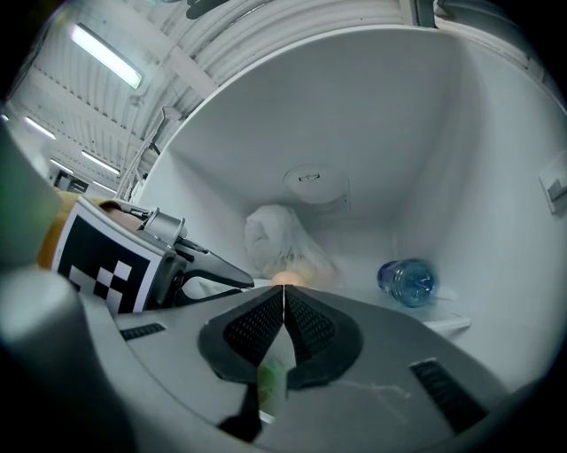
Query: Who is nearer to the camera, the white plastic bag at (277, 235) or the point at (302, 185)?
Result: point at (302, 185)
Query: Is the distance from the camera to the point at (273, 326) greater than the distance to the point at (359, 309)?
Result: yes
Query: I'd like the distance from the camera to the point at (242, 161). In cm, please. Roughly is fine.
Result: 21
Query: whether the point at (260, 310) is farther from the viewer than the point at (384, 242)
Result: no
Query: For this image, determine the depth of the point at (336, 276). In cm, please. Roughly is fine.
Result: 34
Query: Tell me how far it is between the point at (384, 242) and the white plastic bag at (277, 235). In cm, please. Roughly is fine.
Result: 31
